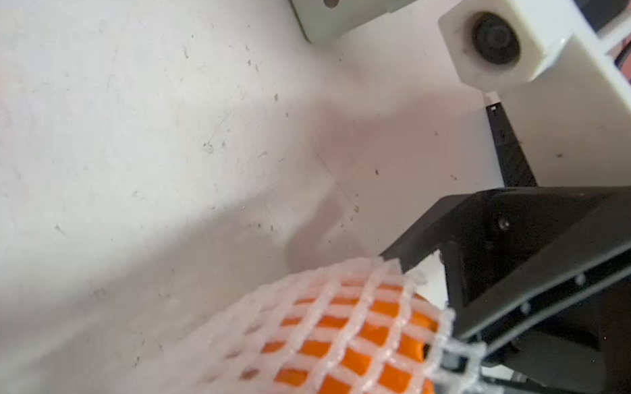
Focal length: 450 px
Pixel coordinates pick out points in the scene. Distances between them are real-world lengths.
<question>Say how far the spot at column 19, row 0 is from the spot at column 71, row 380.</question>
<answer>Approx. 3.9 inches.</answer>
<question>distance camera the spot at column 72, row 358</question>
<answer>Approx. 4.3 inches.</answer>
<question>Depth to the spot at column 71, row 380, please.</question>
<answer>Approx. 4.3 inches.</answer>
